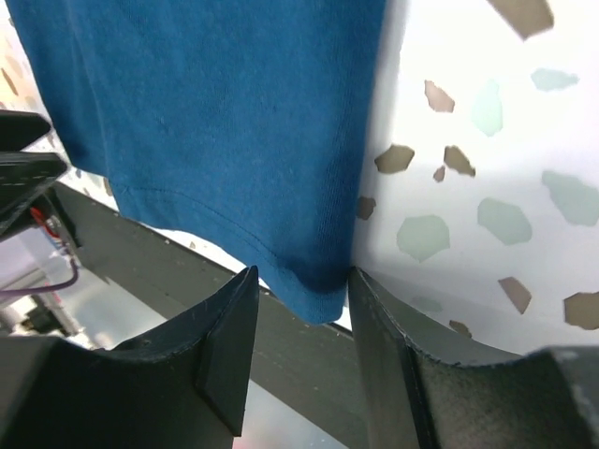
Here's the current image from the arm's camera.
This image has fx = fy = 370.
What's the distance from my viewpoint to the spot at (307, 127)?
4.6 inches.
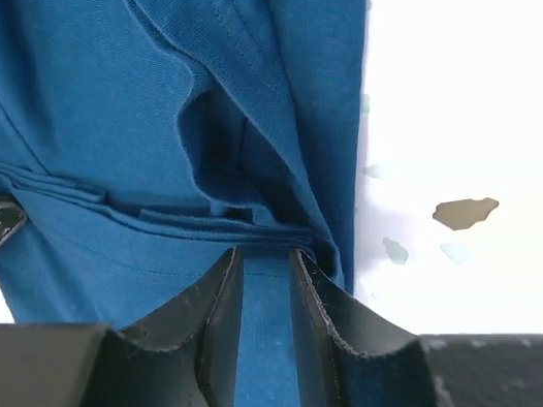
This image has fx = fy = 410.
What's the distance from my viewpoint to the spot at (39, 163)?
7.8 inches.
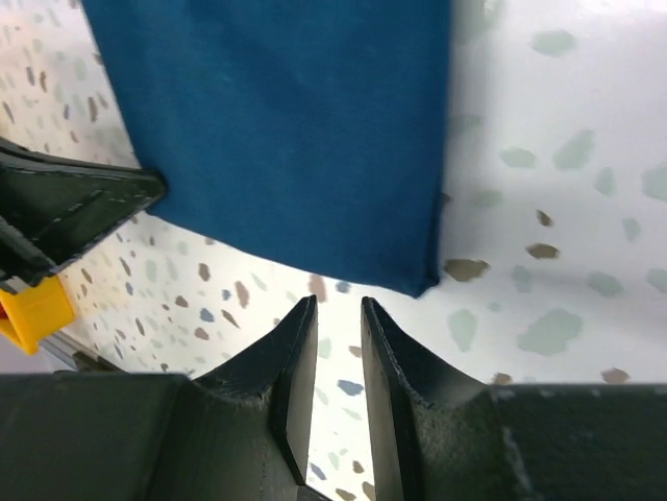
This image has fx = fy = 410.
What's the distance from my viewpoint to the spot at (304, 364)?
4.6 inches.
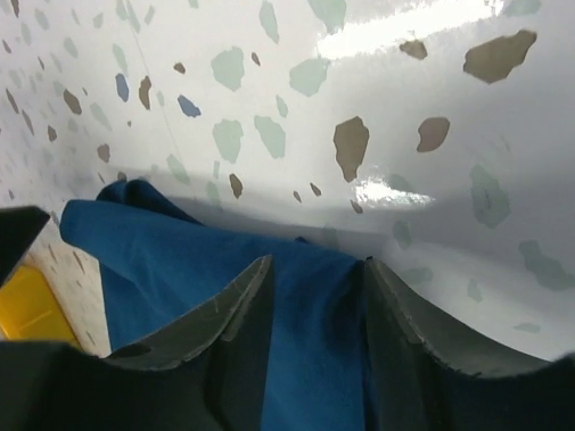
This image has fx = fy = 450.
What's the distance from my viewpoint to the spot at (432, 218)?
5.8 inches.
